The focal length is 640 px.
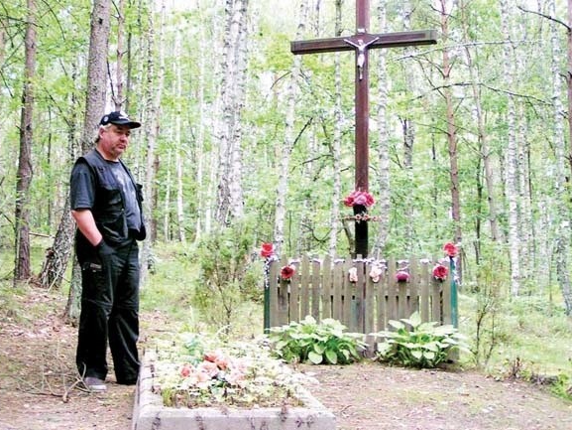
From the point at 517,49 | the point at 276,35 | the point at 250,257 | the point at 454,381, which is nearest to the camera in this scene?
the point at 454,381

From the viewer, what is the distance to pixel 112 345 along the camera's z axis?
4.65 meters

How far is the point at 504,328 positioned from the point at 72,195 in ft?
17.8

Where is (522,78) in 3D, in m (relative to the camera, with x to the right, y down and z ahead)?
(6.90, -3.95, 18.68)

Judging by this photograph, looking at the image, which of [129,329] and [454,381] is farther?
[454,381]

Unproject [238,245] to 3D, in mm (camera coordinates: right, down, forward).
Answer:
(-474, 306, 6384)

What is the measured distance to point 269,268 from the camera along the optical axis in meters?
6.63

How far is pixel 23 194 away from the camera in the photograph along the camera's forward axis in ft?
31.9

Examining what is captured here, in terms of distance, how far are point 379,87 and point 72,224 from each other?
21.0ft

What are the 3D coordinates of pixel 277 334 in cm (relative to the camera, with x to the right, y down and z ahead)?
(-9, 121, 650)

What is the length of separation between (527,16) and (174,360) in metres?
22.2

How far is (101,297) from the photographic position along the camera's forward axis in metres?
4.43

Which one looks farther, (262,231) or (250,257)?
(262,231)

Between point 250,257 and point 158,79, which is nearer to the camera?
point 250,257

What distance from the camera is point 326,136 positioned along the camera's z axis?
15.5m

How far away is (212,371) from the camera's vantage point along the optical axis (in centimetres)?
326

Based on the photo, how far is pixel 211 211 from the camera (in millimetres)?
24829

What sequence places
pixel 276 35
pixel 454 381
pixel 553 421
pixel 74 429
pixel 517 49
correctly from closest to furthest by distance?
pixel 74 429 → pixel 553 421 → pixel 454 381 → pixel 276 35 → pixel 517 49

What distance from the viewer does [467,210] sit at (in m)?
23.1

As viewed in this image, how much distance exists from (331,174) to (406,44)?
984 cm

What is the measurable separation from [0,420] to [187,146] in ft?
88.5

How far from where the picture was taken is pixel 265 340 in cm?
496

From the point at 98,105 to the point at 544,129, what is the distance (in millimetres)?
17933
